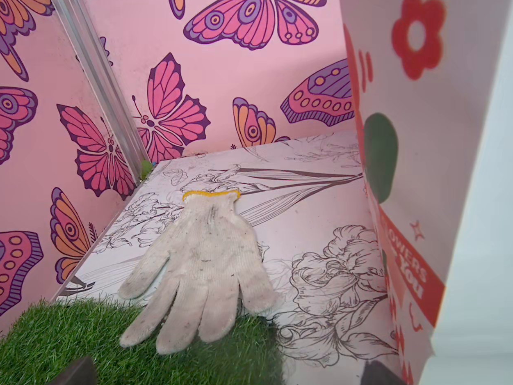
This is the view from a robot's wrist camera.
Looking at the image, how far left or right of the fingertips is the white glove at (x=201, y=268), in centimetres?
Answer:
left: 2.1 centimetres
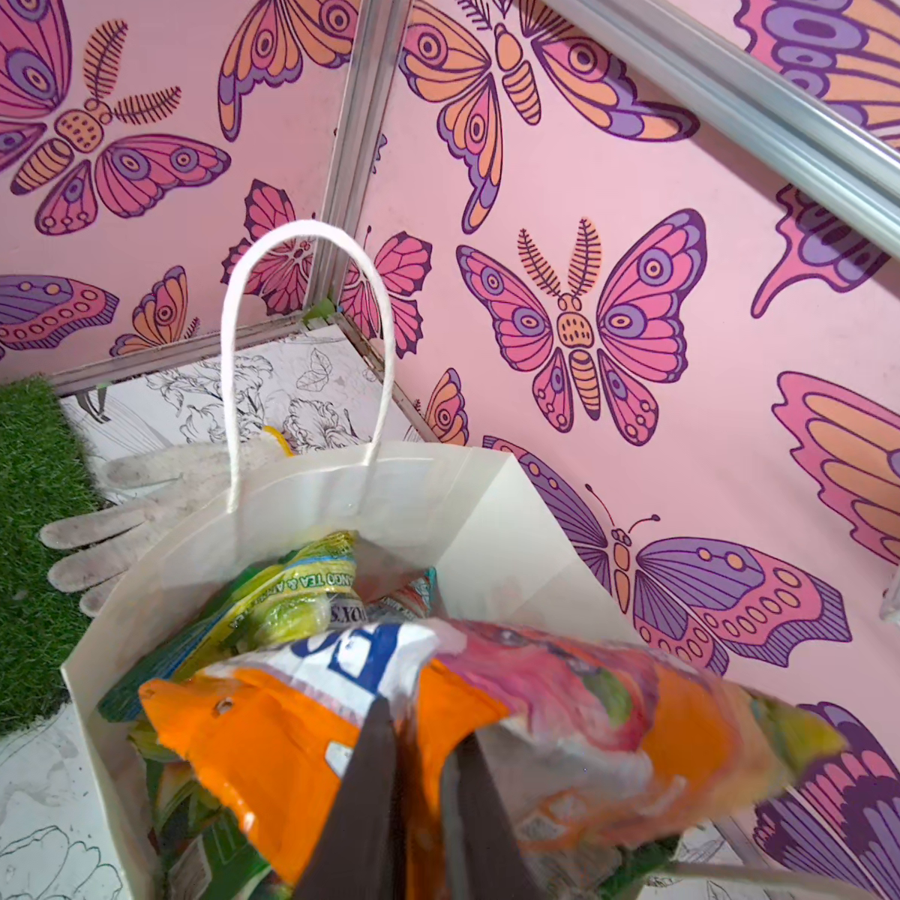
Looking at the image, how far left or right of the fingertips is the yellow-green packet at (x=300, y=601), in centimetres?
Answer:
left: 5.0 centimetres
